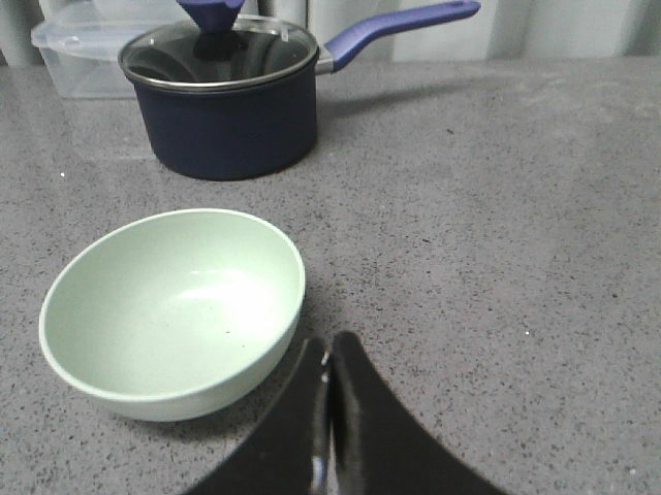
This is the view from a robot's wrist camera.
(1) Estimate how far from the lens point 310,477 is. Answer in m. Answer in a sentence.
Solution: The range from the camera to point 310,477 is 0.063 m.
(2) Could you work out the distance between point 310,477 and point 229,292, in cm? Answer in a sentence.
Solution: The real-world distance between point 310,477 and point 229,292 is approximately 27.5 cm.
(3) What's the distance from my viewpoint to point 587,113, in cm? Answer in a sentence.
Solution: Looking through the camera, point 587,113 is about 52.5 cm away.
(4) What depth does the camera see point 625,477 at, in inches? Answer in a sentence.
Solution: The depth of point 625,477 is 9.5 in.
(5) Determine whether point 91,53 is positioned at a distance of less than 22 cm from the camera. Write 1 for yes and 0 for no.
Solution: 0
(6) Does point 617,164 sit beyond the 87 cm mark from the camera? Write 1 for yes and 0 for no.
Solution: 0
